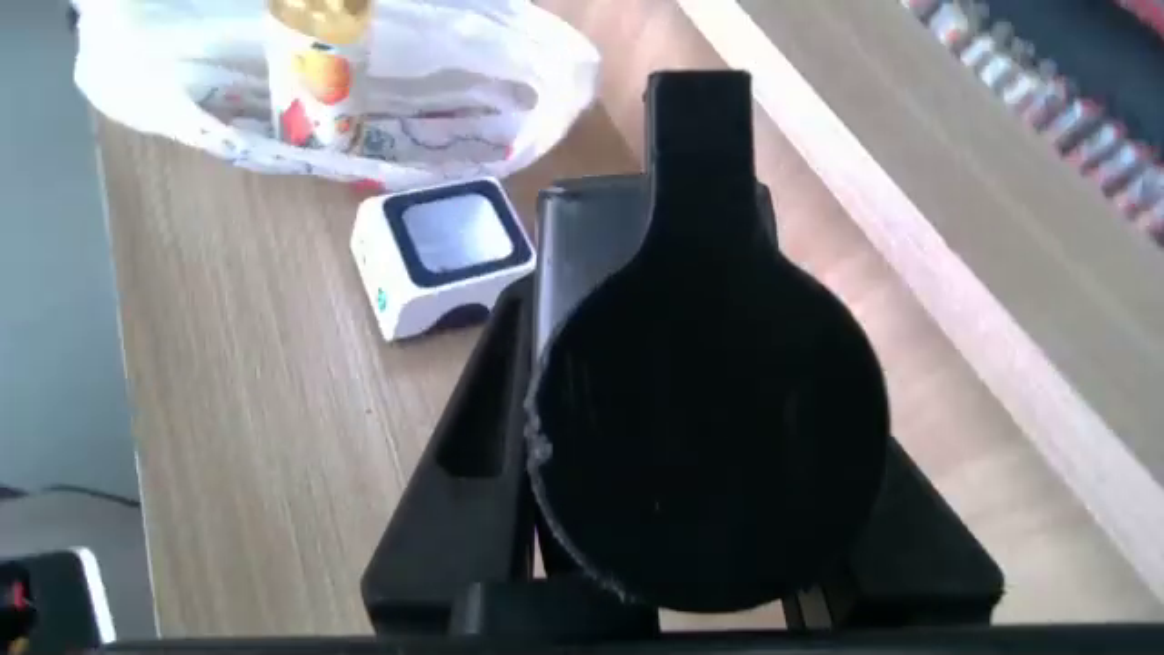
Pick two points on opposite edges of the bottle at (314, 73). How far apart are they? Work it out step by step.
True size ≈ 6.8 cm
Opposite edges: (268, 71), (364, 76)
Size in the image = √((364 - 268)² + (76 - 71)²) = 96 px
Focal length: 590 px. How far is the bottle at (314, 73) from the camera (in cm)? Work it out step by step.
Depth = focal length · true size / size in the image = 590 · 6.8 / 96 = 41.8 cm
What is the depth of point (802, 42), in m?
0.305
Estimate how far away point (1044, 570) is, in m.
0.383
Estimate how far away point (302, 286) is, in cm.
43.5
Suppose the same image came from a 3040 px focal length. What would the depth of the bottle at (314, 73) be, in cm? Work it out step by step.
Depth = focal length · true size / size in the image = 3040 · 6.8 / 96 = 215.3 cm
